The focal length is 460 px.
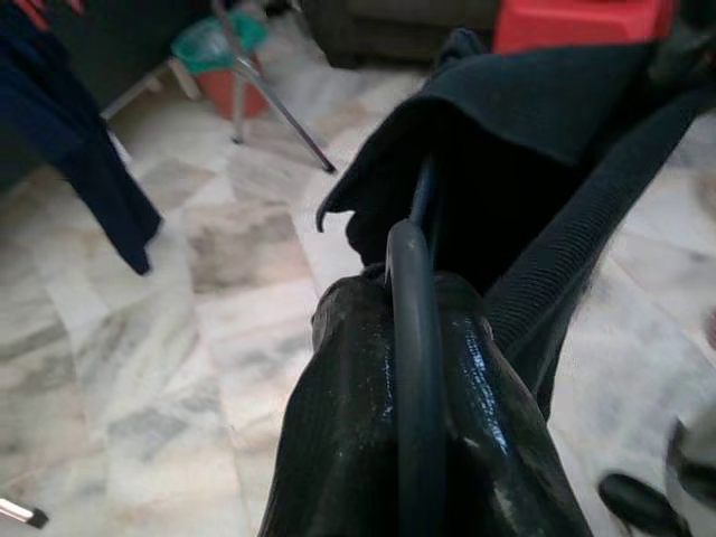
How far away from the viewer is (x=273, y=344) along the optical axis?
103.7cm

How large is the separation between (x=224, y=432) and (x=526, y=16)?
1067mm

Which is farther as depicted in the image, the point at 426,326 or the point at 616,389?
the point at 616,389

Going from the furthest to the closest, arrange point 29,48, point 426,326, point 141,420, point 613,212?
point 141,420, point 29,48, point 613,212, point 426,326

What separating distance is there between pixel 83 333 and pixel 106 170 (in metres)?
0.476

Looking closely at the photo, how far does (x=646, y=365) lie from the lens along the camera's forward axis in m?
0.860

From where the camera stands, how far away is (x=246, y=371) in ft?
3.314

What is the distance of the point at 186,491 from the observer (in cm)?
88.4

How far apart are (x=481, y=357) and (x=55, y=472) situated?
1206 mm

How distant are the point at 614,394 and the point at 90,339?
122.5cm

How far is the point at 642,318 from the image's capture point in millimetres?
913

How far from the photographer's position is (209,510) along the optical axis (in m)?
0.854

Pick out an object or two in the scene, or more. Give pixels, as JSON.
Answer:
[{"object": "thin dark hanger", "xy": [410, 368]}]

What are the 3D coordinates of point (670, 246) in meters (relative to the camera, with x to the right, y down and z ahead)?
(0.684, -0.049, 0.993)

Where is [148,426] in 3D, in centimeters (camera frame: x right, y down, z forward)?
(-47.0, 34.7, 98.2)

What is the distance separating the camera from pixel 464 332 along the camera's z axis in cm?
6.5

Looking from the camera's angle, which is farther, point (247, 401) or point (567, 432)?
point (247, 401)

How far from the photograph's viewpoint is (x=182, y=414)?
3.221 feet
